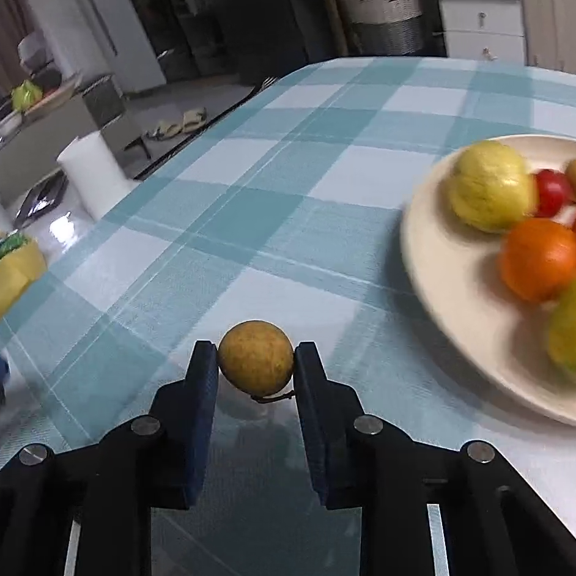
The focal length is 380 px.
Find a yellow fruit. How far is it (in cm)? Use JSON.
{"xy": [254, 350], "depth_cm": 12.4}
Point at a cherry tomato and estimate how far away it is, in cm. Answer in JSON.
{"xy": [553, 184], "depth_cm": 17.3}
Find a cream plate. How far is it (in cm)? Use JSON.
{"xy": [451, 262], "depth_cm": 19.4}
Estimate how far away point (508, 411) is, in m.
0.130
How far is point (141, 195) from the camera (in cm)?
37.0
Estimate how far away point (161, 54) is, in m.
2.762
